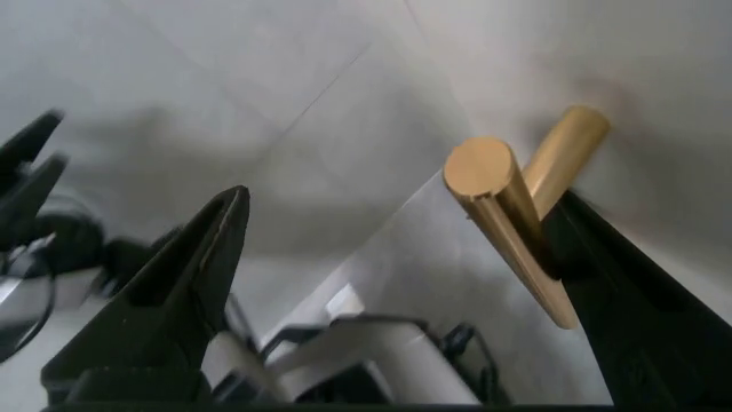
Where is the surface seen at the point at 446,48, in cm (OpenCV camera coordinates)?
(13.2, -25.4, 60.2)

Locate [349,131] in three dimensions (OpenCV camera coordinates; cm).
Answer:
(-3.0, -14.4, 72.2)

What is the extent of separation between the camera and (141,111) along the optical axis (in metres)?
0.542

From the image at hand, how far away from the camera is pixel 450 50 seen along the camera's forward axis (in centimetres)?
59.7

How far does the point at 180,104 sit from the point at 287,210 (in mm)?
309

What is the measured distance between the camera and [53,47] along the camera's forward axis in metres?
0.449

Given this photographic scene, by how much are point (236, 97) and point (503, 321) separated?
0.616 metres

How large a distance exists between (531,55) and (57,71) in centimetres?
57.6

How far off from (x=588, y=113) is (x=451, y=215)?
0.465 m

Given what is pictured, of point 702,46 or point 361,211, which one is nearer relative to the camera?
point 702,46

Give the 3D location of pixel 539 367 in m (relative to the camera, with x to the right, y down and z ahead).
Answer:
(0.301, 0.280, 0.639)

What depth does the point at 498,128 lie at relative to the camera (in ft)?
2.300

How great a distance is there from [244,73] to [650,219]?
2.029 feet

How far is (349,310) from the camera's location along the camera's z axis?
95.9 cm

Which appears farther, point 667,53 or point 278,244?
point 278,244

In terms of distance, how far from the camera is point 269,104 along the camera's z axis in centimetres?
62.0

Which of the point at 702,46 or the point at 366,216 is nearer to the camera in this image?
the point at 702,46

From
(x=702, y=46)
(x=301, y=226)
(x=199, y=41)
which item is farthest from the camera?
(x=301, y=226)

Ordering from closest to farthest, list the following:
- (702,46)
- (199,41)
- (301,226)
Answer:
(702,46)
(199,41)
(301,226)

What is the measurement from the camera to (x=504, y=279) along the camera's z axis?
2.367 ft

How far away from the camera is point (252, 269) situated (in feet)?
2.866

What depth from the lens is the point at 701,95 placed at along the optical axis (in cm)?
27.3

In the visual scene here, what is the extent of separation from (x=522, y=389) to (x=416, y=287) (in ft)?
0.931
